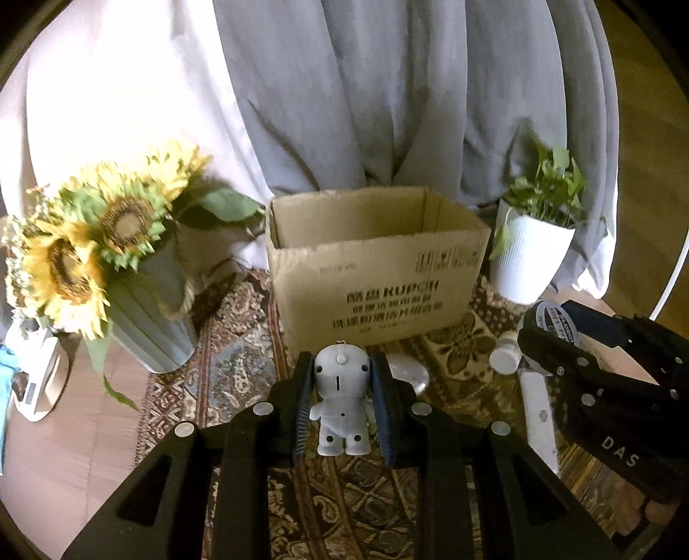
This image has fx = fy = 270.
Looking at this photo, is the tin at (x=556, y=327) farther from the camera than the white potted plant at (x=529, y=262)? no
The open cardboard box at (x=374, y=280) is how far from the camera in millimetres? 246 millimetres
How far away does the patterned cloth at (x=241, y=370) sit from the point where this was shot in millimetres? 288 millimetres
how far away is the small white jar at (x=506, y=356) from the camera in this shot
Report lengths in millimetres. 255 millimetres
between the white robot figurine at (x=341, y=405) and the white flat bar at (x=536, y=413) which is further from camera the white flat bar
